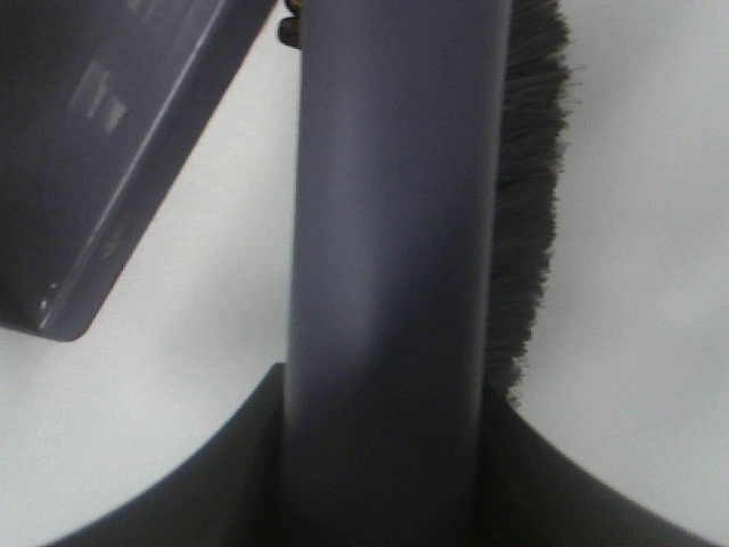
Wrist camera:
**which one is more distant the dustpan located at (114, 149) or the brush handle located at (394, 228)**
The dustpan

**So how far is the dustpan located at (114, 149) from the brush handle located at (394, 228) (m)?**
0.091 metres

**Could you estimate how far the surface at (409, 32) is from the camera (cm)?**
9.2 centimetres

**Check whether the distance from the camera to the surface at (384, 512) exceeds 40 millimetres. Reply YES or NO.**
YES

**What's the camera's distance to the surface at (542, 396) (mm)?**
170 millimetres

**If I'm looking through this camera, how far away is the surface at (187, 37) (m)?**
0.141 metres

